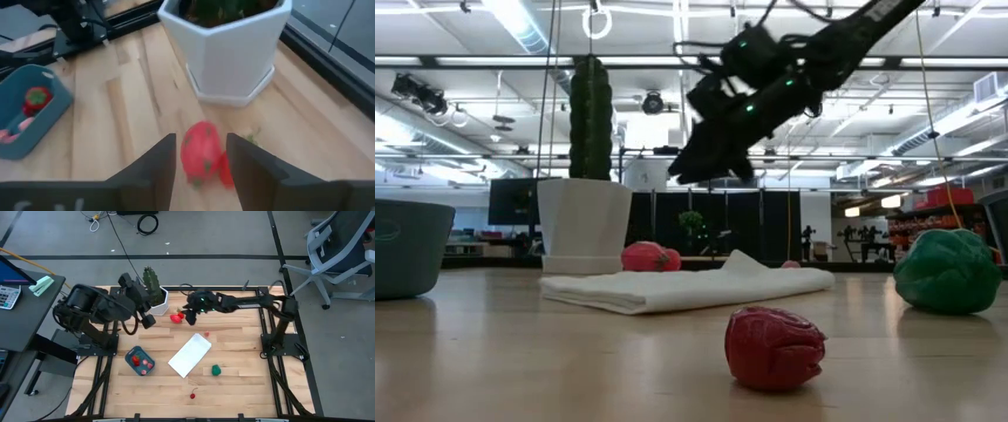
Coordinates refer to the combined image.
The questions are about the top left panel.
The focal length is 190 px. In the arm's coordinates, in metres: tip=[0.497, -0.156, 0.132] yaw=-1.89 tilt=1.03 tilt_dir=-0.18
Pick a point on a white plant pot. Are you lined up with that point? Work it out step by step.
White plant pot: pixel (231, 55)
Going straight down, the gripper lands at: (221, 195)
Offset right in the picture ~ 0.030 m
Offset up in the picture ~ 0.108 m
Picture right, in the arm's axes = (cos(yaw), sin(yaw)) = (cos(-1.89), sin(-1.89)) = (-0.314, -0.949)
Picture up, in the arm's axes = (-sin(yaw), cos(yaw)) = (0.949, -0.314)
Move = offset right * picture right + offset up * picture up = 0.030 * (-0.314, -0.949) + 0.108 * (0.949, -0.314) = (0.093, -0.062) m
Target = tip + move = (0.497, -0.156) + (0.093, -0.062) = (0.590, -0.218) m
Length of the move = sqrt(0.093**2 + (-0.062)**2) = 0.112 m
Lined up (within 0.02 m)? 0.112 >= 0.02, so no
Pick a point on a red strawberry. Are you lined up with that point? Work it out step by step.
Red strawberry: pixel (200, 153)
Going straight down, the gripper lands at: (221, 195)
Offset right in the picture ~ -0.015 m
Offset up in the picture ~ 0.032 m
Picture right, in the arm's axes = (cos(yaw), sin(yaw)) = (cos(-1.89), sin(-1.89)) = (-0.314, -0.949)
Picture up, in the arm's axes = (-sin(yaw), cos(yaw)) = (0.949, -0.314)
Move = offset right * picture right + offset up * picture up = -0.015 * (-0.314, -0.949) + 0.032 * (0.949, -0.314) = (0.035, 0.004) m
Target = tip + move = (0.497, -0.156) + (0.035, 0.004) = (0.532, -0.152) m
Length of the move = sqrt(0.035**2 + 0.004**2) = 0.035 m
Lined up (within 0.02 m)? 0.035 >= 0.02, so no
